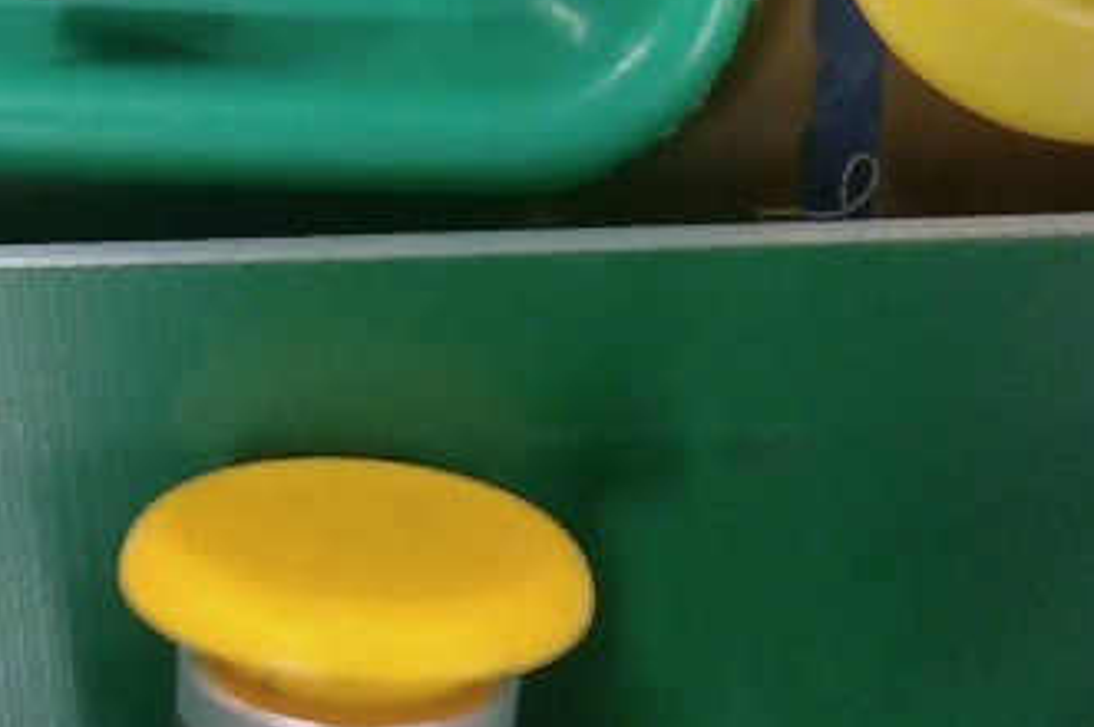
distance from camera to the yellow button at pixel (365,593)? 5.0 in
